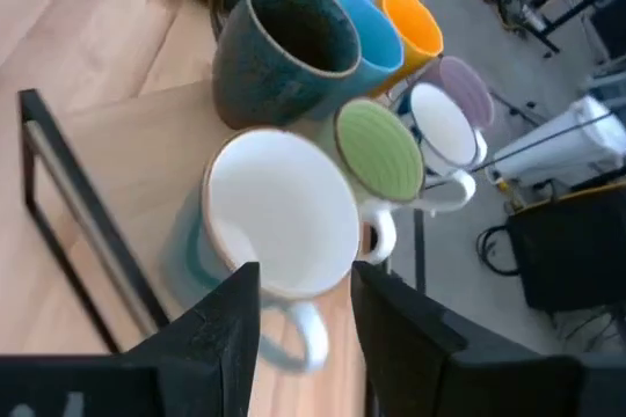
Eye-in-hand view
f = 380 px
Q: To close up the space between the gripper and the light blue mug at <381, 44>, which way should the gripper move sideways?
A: right
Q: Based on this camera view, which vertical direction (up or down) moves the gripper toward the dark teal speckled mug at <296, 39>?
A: up
